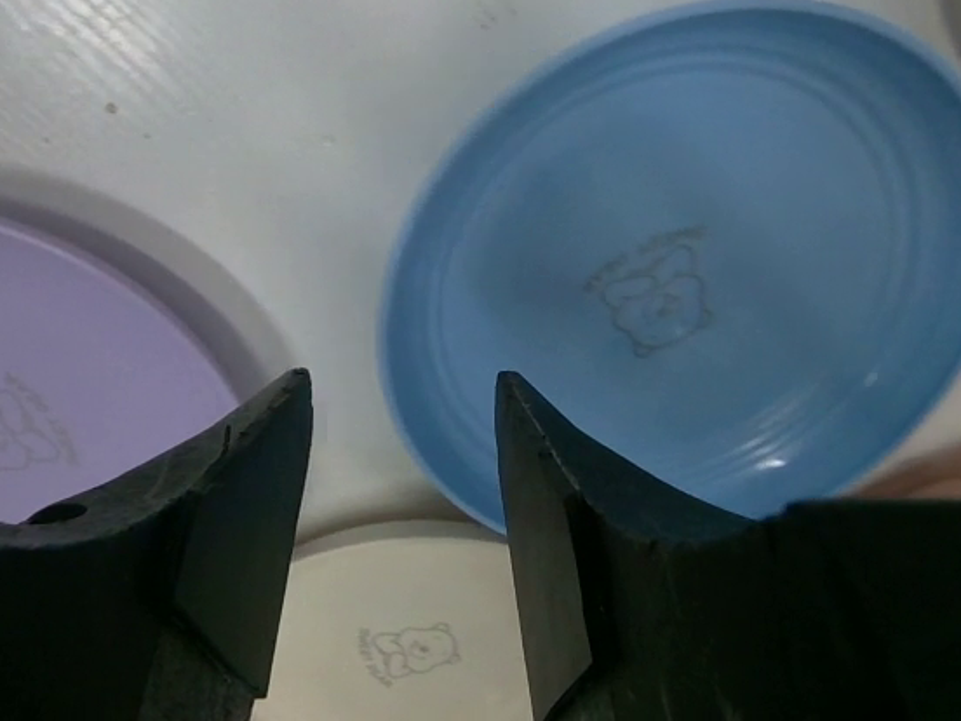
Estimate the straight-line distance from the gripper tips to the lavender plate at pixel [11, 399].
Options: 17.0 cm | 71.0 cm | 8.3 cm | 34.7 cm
17.0 cm
